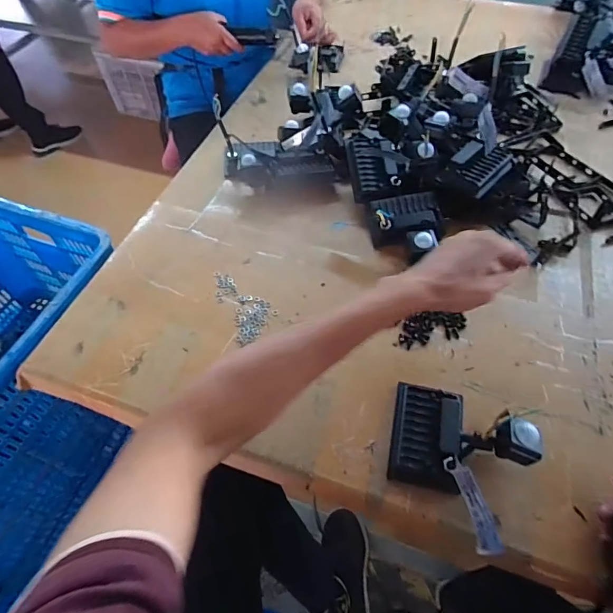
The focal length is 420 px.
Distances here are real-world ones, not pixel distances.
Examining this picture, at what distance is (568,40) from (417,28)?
13.33 inches

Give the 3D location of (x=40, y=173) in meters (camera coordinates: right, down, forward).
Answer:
(-1.409, -0.704, 2.234)

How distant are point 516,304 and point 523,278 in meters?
0.044

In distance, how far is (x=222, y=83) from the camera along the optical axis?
3.542 feet

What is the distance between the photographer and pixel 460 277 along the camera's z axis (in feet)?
1.281

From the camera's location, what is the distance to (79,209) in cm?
235.2

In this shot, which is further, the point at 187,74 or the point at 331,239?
the point at 187,74

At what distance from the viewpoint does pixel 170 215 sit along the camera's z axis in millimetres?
652

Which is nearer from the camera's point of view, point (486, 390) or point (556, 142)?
point (486, 390)

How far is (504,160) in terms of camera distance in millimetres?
621

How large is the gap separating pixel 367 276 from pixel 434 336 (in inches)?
4.81

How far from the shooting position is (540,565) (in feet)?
1.319

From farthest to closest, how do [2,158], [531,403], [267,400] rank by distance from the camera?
[2,158], [531,403], [267,400]

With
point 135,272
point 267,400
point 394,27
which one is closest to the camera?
point 267,400

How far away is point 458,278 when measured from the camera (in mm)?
391

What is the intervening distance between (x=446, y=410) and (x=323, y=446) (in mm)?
139

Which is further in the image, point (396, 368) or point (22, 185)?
point (22, 185)

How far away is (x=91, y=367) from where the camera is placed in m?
0.512

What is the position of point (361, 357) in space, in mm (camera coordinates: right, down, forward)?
(66, 63, 512)

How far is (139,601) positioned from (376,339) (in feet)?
1.231

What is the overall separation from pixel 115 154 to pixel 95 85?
1.378 feet

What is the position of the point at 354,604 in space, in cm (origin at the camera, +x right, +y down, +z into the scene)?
(10.1, 63.1, 89.1)

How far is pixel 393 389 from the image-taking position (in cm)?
49.6
